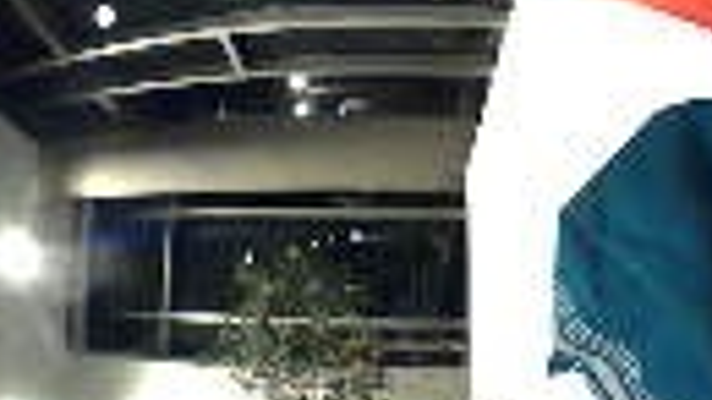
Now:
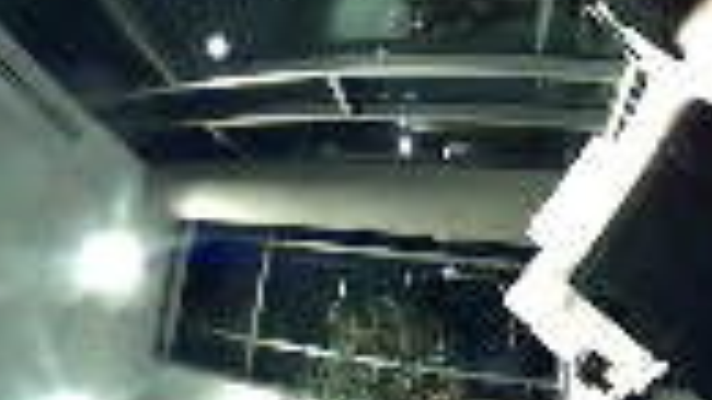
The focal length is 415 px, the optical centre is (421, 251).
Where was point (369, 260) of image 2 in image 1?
[274, 222]
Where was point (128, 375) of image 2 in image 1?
[48, 369]
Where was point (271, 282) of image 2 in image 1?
[177, 255]
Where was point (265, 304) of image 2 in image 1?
[174, 278]
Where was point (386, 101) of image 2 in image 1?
[278, 56]
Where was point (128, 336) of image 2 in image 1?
[43, 328]
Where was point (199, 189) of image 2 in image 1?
[94, 165]
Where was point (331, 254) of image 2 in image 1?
[234, 220]
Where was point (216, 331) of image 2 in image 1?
[127, 312]
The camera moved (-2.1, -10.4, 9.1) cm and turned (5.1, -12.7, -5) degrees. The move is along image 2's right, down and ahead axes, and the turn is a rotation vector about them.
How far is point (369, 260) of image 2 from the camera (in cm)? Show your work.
Match in image 1: (274, 222)
Lens distortion: small
Without the rotation = (274, 222) rotated by (-5.1, 12.7, 5) degrees = (373, 251)
Shift in y = 251 - 260 = -9 px, too small to triangulate
Depth: about 407.0 cm
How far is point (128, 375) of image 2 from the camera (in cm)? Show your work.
Match in image 1: (48, 369)
Lens distortion: too large to triangulate
Depth: about 346.9 cm
